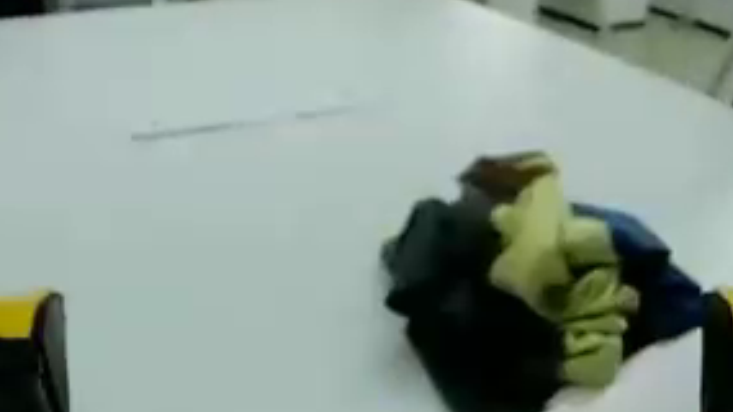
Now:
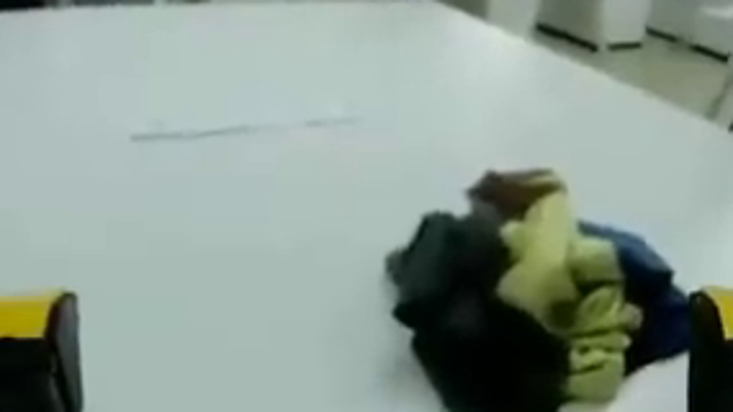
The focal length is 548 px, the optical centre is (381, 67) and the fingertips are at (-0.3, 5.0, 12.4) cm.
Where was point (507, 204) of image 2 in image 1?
[498, 188]
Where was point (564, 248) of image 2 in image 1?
[555, 231]
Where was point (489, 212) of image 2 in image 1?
[479, 197]
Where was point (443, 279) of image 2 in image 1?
[436, 266]
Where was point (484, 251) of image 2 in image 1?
[475, 236]
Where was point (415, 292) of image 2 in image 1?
[408, 279]
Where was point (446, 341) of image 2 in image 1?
[439, 328]
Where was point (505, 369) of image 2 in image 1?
[499, 355]
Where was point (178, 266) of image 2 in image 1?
[172, 261]
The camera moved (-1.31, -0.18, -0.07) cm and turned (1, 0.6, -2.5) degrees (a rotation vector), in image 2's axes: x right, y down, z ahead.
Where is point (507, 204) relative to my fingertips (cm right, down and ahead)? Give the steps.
Match in image 1: (498, 188)
Lens distortion: too large to triangulate
Depth ≈ 34.7 cm
Right of the camera ≈ 8.4 cm
Down from the camera ≈ 9.1 cm
Offset = (right, down, depth) − fingertips = (8.4, 9.1, 34.7) − (-0.3, 5.0, 12.4) = (8.7, 4.1, 22.3) cm
Between the fingers? no
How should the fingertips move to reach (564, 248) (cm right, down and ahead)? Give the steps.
Match in image 1: (555, 231)
Lens distortion: too large to triangulate
Depth ≈ 27.8 cm
Right of the camera ≈ 10.1 cm
Down from the camera ≈ 10.0 cm
Offset = (right, down, depth) − fingertips = (10.1, 10.0, 27.8) − (-0.3, 5.0, 12.4) = (10.4, 5.0, 15.4) cm
Between the fingers? no
